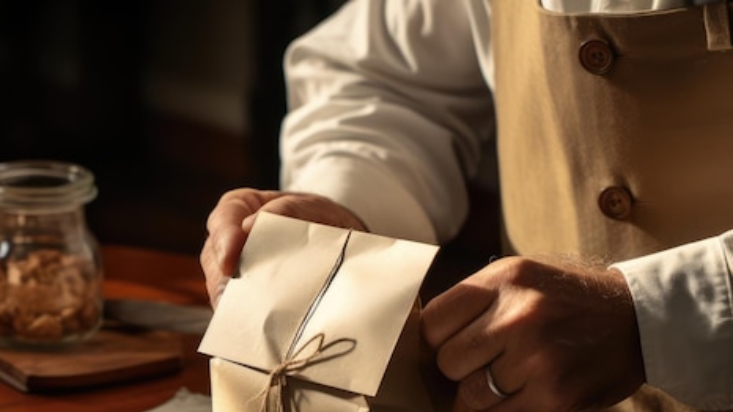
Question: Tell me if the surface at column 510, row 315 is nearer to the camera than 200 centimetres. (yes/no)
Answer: yes

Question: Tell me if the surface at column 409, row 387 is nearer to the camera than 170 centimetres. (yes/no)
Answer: yes

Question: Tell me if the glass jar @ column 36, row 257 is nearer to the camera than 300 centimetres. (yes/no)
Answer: yes

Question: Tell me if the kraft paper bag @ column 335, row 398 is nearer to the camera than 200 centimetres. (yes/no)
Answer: yes

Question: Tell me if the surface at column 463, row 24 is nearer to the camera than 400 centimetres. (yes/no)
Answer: yes

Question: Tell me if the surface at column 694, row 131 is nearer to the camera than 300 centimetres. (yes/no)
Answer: yes

